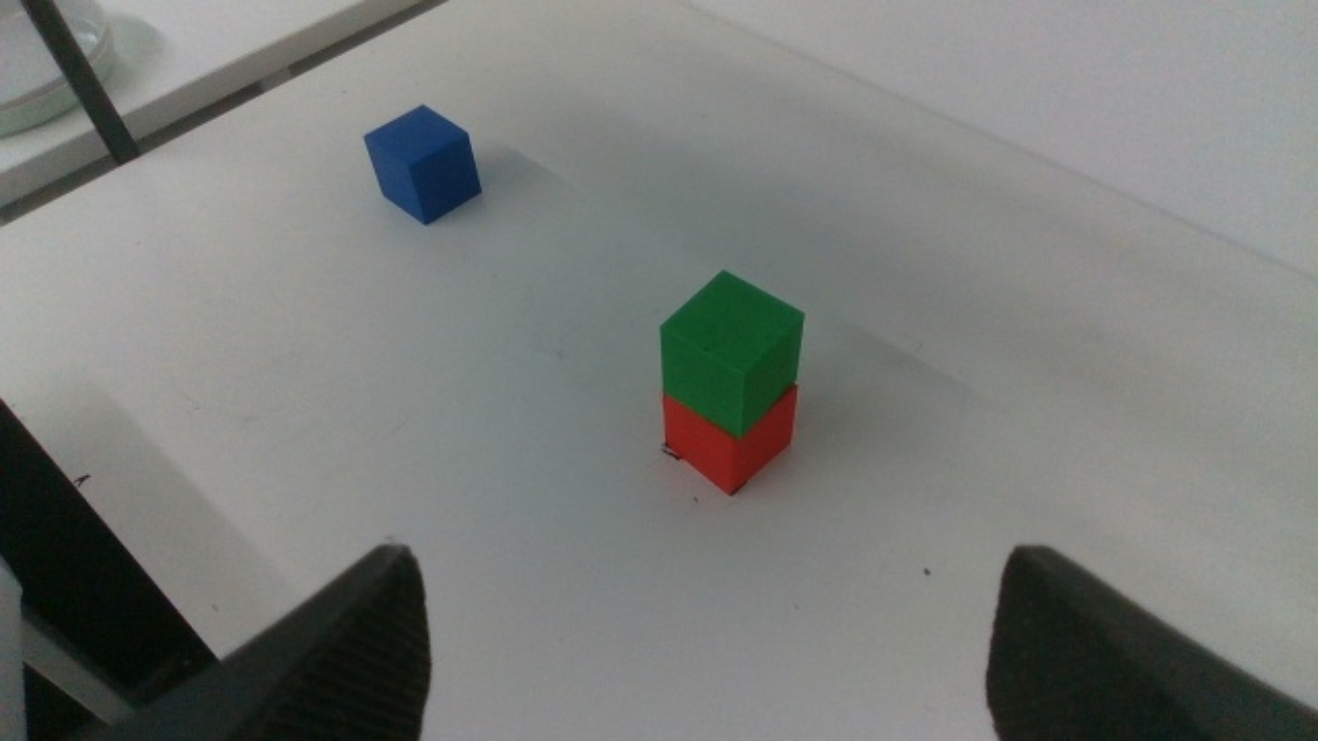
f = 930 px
Would it be a mistake to describe the blue cube located at (x=419, y=147) as being to the left of the green cube located at (x=730, y=338) in this photo?

No.

Which direction, right or left as seen in the image, should the green cube located at (x=730, y=338) be nudged to get it farther from the blue cube located at (x=419, y=147)?

Right.

